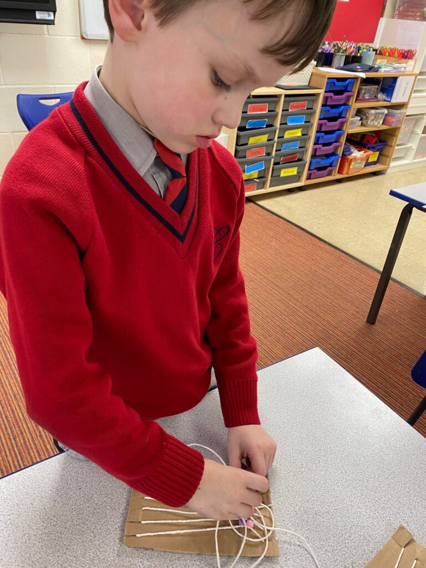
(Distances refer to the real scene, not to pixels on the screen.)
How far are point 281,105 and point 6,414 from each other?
99.1 inches

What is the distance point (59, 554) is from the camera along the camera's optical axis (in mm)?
471

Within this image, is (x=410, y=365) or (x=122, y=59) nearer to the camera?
(x=122, y=59)

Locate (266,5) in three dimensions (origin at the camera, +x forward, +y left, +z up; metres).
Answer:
(0.37, -0.05, 0.25)

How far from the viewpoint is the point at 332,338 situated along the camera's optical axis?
1932mm

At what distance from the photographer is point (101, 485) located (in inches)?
21.6

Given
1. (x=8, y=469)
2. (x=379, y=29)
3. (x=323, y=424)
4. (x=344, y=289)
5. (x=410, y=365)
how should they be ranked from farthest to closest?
(x=379, y=29) → (x=344, y=289) → (x=410, y=365) → (x=8, y=469) → (x=323, y=424)

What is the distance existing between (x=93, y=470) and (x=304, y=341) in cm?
143

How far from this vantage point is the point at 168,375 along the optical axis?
2.18ft

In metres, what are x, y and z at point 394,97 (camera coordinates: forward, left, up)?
(3.66, -1.58, 1.63)

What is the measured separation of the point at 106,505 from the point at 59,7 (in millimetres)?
2399

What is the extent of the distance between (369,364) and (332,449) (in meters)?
1.29

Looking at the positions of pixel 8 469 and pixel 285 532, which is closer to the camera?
pixel 285 532

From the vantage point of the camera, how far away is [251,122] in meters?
2.79

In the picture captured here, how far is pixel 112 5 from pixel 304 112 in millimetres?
2953

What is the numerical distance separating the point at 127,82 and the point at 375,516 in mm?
621

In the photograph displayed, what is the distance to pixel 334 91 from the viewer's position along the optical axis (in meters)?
3.26

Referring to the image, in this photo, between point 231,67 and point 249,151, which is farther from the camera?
point 249,151

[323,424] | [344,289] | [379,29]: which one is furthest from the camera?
[379,29]

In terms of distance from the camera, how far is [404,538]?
51 centimetres

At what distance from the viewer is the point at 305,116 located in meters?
3.15

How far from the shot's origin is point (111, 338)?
0.58 metres

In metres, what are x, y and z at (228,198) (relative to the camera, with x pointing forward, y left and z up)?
(0.68, -0.02, 0.14)
